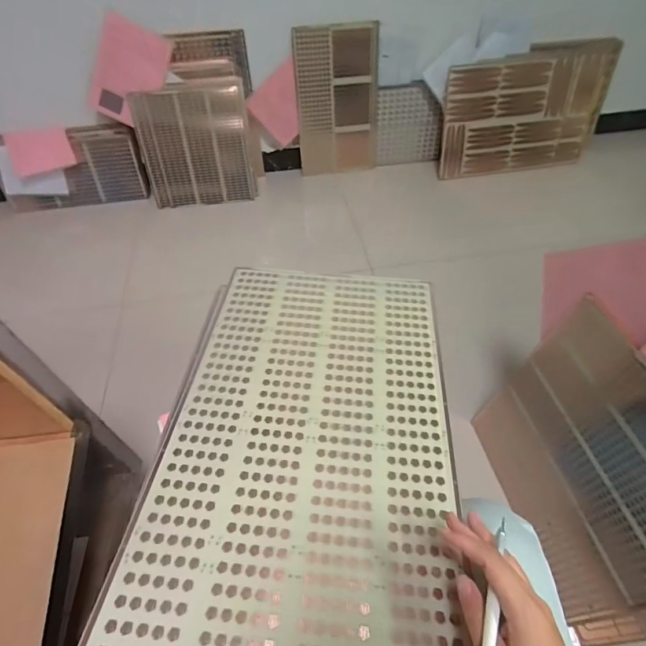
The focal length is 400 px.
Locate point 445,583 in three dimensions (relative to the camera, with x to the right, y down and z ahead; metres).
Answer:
(0.114, 0.242, 0.377)

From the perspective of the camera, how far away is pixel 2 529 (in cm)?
49.7

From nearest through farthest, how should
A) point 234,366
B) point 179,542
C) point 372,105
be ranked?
point 179,542 < point 234,366 < point 372,105

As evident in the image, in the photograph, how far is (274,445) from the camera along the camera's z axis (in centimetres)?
46.4

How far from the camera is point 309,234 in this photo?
1.791 metres

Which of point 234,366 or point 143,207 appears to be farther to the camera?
point 143,207

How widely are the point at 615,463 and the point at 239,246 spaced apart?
1.471 metres

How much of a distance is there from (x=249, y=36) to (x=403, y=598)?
102.06 inches

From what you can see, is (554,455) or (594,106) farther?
(594,106)

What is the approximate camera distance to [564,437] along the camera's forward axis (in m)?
0.687

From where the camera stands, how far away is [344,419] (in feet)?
1.600

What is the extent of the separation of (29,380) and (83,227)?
1.315m

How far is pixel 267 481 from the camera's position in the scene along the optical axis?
43.6cm

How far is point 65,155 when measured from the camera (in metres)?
1.414

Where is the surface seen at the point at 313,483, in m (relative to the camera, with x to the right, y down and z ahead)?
(-0.010, 0.173, 0.437)

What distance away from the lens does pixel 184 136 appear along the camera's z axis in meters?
1.431

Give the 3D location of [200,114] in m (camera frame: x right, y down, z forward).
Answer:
(-0.424, -0.723, 1.400)

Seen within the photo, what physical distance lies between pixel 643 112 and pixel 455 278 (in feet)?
4.152

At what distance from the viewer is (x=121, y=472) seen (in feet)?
2.183

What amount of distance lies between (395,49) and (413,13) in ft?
0.393

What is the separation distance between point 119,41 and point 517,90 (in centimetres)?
133.3

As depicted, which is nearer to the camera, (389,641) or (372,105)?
(389,641)

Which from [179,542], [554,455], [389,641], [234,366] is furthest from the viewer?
[554,455]
